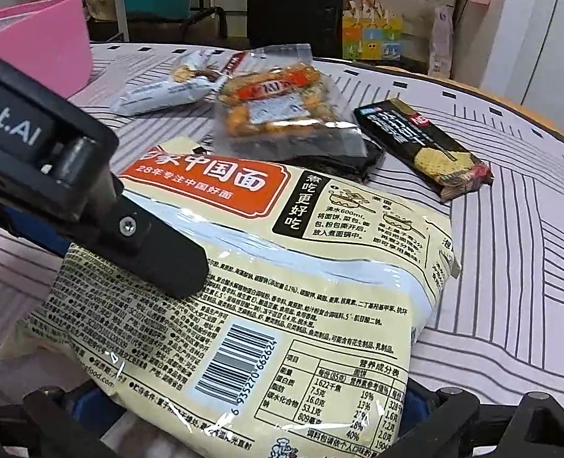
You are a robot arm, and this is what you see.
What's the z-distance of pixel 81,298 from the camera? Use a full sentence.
Relative to the camera, pixel 81,298 sits at a depth of 0.118m.
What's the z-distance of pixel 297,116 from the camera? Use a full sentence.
Relative to the camera, pixel 297,116 sits at a depth of 0.250m.
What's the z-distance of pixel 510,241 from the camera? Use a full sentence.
Relative to the camera, pixel 510,241 sits at a depth of 0.231m.
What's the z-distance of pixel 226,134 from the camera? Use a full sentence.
Relative to the camera, pixel 226,134 sits at a depth of 0.257m.
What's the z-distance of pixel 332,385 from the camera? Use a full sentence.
Relative to the camera, pixel 332,385 sits at a depth of 0.098m.
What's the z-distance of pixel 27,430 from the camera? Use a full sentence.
Relative to the camera, pixel 27,430 sits at a depth of 0.067m.
